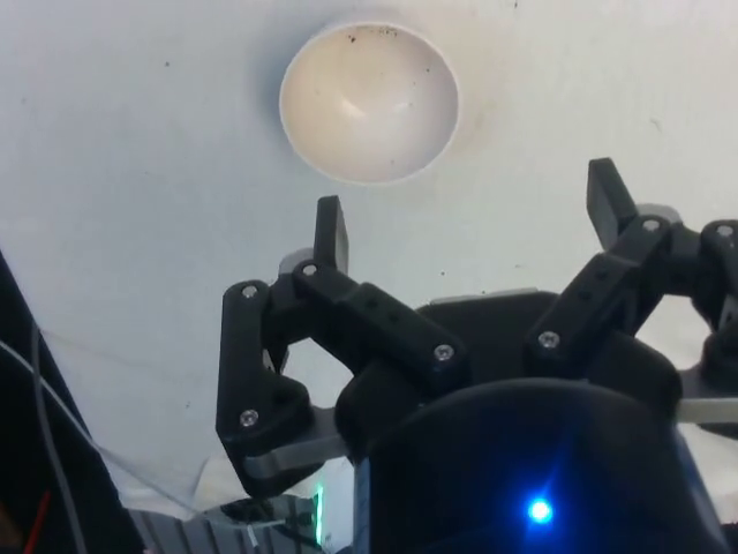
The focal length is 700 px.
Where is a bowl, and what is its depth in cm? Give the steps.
Location: (369, 100)
Edge pixels: (279, 103), (458, 103)
Apparent size = 458 - 279 = 179 px
Actual size: about 11.6 cm
Depth = focal length * actual size / apparent size = 700 * 11.6 / 179 = 45.4 cm
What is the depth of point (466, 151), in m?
0.542
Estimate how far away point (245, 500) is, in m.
0.924
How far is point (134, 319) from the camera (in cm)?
68.2
